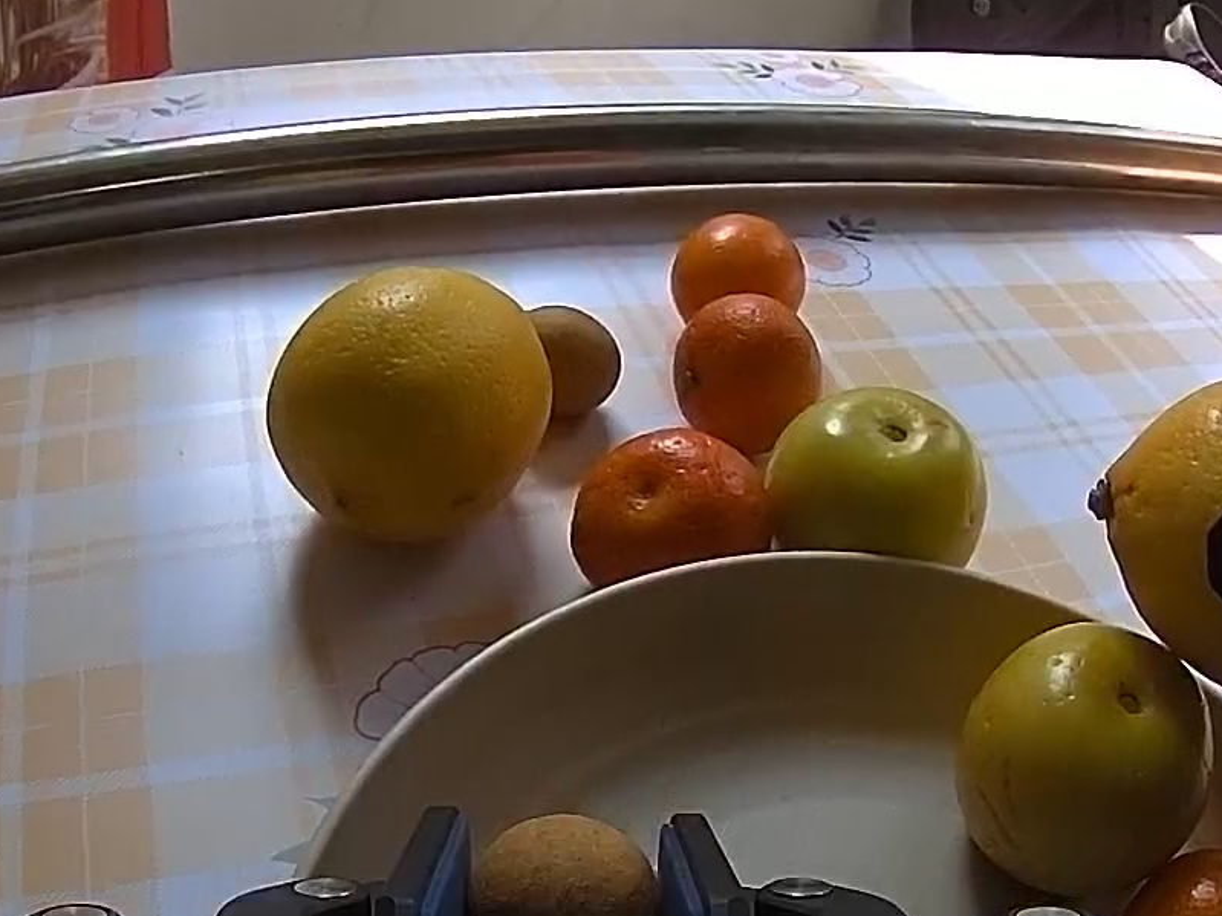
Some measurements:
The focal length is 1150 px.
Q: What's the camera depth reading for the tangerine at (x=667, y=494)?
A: 21.8 cm
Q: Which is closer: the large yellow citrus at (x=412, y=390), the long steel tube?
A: The large yellow citrus
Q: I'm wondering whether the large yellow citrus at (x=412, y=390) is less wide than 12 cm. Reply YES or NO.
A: YES
